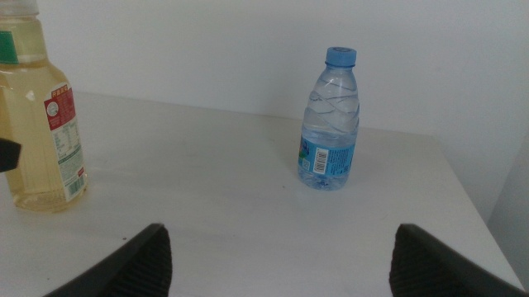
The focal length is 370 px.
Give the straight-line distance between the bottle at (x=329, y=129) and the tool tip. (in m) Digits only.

0.317

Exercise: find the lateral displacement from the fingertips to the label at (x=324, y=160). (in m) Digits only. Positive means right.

+0.065

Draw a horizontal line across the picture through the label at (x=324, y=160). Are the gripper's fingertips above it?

no

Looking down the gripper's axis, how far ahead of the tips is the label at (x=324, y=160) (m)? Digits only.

0.310

